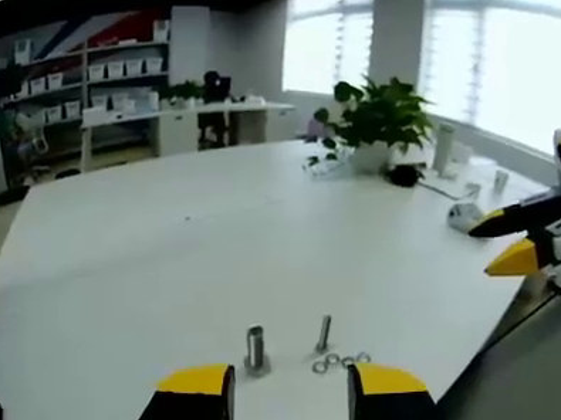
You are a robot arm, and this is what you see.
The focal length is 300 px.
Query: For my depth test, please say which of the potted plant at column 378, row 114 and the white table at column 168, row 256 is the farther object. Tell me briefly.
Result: The potted plant is deeper.
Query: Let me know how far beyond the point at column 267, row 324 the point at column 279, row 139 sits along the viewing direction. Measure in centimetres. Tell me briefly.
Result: Depth difference is 367.3 centimetres.
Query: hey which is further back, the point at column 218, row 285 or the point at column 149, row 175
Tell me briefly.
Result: The point at column 149, row 175 is the farther one.
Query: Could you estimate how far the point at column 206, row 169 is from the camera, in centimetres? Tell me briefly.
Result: That's 102.2 centimetres.
